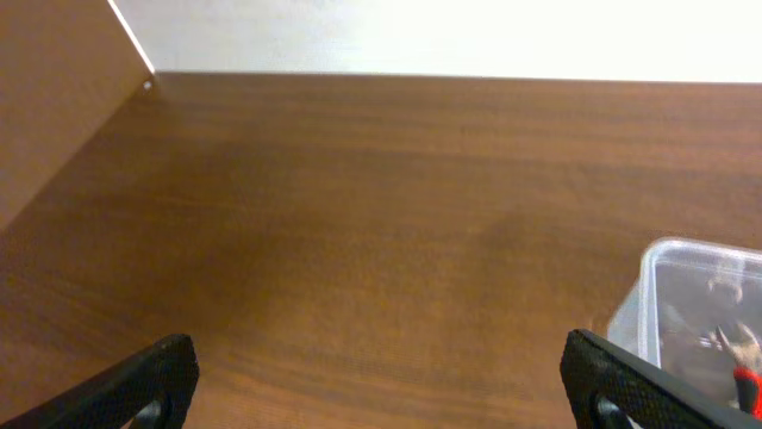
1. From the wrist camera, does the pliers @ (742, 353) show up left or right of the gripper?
right
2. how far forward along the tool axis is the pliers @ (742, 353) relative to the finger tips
4.0 in
